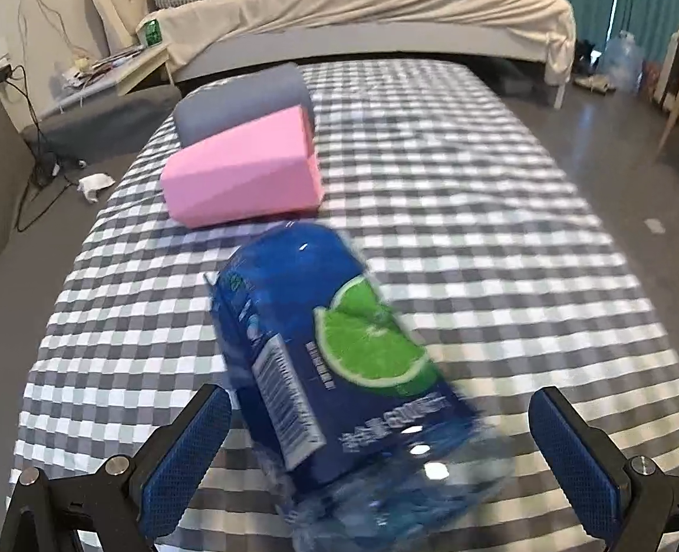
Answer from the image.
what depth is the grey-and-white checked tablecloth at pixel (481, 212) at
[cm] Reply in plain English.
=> Somewhere near 22.2 cm.
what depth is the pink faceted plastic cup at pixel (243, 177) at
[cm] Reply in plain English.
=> Somewhere near 19.9 cm.
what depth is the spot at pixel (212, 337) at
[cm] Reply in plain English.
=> Somewhere near 17.9 cm.
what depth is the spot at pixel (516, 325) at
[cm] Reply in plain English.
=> Somewhere near 16.6 cm.
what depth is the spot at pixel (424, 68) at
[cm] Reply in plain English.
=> Somewhere near 42.9 cm.
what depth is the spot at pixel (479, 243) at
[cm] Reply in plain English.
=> Somewhere near 20.5 cm.
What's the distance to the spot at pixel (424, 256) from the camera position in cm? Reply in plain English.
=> 20.2 cm, roughly.
